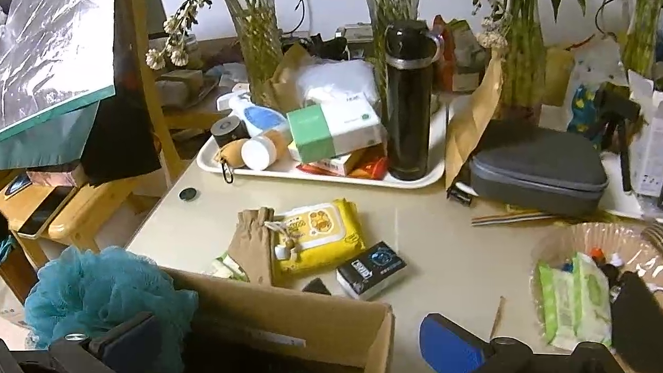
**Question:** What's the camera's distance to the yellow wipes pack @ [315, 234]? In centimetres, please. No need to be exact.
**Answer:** ~50 cm

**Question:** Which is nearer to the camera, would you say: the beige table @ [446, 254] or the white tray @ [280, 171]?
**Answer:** the beige table

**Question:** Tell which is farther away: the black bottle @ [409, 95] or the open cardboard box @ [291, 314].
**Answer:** the black bottle

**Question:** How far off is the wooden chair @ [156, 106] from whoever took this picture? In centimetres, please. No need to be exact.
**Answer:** ~94 cm

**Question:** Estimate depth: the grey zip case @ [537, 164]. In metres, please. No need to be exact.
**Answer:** ~0.46 m

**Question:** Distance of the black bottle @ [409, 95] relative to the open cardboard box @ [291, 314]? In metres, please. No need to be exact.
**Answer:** ~0.35 m

